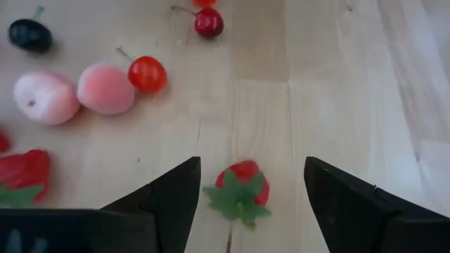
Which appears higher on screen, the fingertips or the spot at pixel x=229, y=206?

the fingertips

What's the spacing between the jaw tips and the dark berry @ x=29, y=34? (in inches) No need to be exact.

7

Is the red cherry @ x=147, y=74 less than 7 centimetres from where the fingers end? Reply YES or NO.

NO

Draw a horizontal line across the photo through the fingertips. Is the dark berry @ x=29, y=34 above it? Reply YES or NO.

YES

